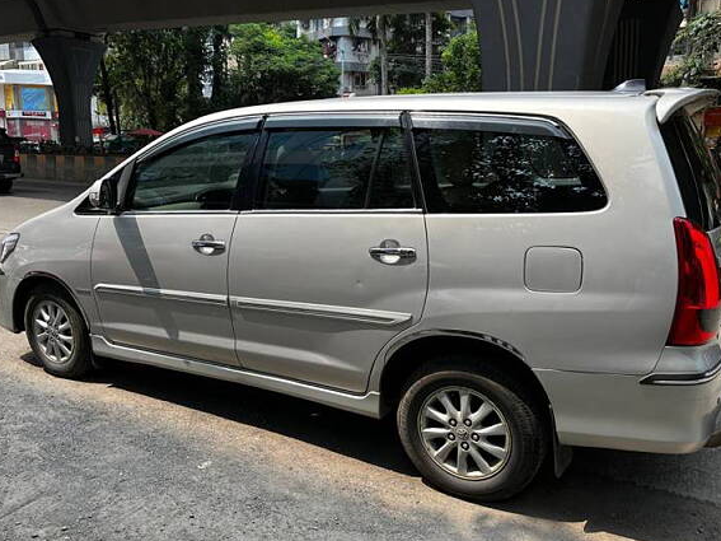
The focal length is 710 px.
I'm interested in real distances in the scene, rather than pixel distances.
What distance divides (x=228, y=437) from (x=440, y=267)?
1.70m

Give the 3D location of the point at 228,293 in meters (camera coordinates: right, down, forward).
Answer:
(-0.71, 0.12, 3.83)

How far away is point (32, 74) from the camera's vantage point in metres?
68.1

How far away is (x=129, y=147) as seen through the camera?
96.5 ft

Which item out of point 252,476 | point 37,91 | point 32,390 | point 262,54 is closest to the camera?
point 252,476

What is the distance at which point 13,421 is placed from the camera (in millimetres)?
4193

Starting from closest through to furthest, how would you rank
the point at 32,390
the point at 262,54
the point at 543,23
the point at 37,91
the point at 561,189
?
1. the point at 561,189
2. the point at 32,390
3. the point at 543,23
4. the point at 262,54
5. the point at 37,91

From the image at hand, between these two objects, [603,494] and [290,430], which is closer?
[603,494]

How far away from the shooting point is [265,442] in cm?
396

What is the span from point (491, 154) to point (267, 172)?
4.08 feet

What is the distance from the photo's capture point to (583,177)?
2923mm

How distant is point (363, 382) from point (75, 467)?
1543mm

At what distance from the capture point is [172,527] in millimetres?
3115

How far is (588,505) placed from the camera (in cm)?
330

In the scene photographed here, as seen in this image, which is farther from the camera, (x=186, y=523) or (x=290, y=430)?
(x=290, y=430)

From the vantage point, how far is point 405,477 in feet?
11.7

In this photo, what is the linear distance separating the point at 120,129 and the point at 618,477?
2033 inches

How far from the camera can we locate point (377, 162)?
3430 mm

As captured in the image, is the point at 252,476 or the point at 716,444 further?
the point at 252,476

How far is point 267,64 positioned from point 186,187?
151 feet

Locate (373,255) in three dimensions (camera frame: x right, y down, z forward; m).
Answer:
(0.06, -0.07, 3.30)

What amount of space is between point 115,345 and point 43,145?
2629 cm

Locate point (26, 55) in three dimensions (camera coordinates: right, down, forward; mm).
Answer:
(-35957, -23120, 75986)
